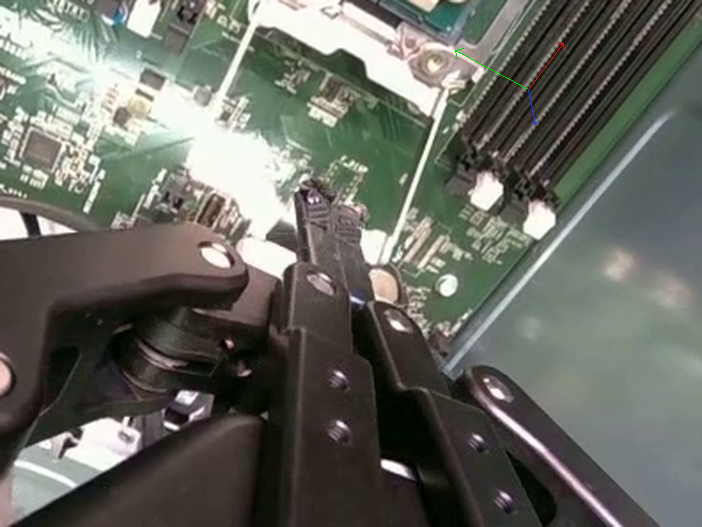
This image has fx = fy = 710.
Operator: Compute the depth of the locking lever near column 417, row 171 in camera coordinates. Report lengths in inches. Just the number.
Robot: 9.3
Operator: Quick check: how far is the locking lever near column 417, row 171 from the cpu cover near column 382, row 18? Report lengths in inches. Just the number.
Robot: 2.1
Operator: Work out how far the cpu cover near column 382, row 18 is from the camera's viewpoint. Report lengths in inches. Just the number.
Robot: 8.0
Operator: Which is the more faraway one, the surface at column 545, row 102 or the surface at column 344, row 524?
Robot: surface at column 545, row 102
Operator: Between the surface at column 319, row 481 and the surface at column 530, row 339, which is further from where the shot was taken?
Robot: surface at column 530, row 339
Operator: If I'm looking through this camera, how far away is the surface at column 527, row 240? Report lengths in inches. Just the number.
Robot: 9.9
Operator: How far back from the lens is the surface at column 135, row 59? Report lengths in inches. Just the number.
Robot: 8.3
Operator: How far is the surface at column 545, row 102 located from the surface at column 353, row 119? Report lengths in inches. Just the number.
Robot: 2.3
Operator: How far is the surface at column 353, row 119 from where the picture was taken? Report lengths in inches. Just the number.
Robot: 8.9
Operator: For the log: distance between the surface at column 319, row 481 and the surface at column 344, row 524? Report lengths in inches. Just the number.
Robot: 0.2
